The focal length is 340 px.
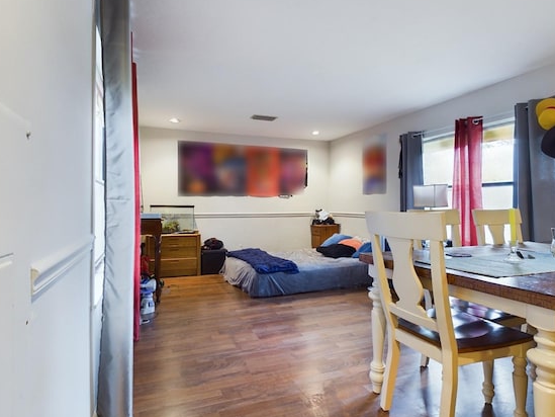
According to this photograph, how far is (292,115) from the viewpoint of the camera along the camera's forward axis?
469 centimetres

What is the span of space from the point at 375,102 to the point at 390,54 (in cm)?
134

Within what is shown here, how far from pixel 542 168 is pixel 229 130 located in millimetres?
4130

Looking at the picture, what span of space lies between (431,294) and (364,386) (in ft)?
2.47

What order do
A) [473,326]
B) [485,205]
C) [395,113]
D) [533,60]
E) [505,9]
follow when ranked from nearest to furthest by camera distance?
[473,326] → [505,9] → [533,60] → [485,205] → [395,113]

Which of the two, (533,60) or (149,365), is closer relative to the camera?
(149,365)

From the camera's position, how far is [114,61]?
5.29 feet

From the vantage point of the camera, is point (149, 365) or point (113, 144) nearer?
point (113, 144)

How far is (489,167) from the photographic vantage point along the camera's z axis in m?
3.61

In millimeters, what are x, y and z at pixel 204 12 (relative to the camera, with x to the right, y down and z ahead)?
(-467, -1258, 2213)

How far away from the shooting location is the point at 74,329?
116 centimetres

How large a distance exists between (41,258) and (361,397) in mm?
1686

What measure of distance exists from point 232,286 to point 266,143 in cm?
275

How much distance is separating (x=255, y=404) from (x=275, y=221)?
445 centimetres

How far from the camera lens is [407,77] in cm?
325

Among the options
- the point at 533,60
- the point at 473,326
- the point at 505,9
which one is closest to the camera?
the point at 473,326

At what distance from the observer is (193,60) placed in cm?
293

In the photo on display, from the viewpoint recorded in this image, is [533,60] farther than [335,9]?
Yes

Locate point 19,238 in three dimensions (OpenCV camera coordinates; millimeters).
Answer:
(-495, 58, 665)

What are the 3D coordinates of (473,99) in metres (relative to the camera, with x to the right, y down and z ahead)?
(2.13, -1.18, 3.67)

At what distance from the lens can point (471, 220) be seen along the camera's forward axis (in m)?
3.63

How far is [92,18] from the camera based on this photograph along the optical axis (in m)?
1.48

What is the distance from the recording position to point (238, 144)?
5.80m
